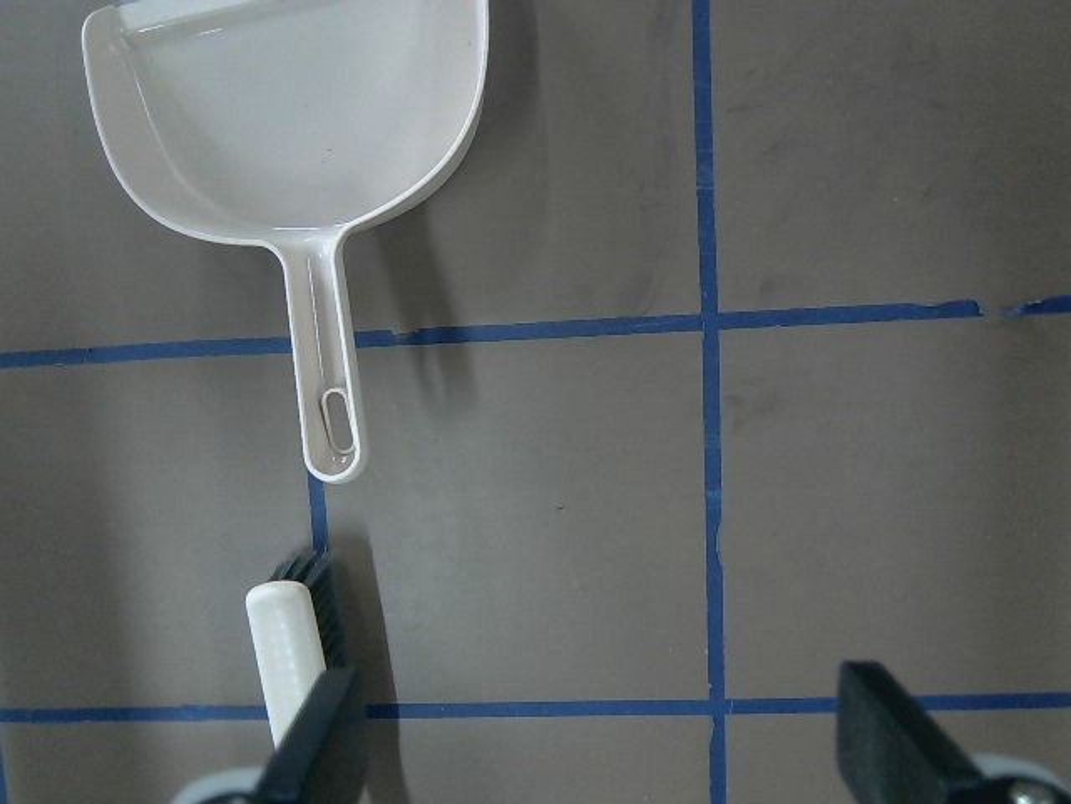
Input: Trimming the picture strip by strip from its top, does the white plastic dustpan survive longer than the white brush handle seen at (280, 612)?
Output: no
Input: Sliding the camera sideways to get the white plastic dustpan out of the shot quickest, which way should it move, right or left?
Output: right
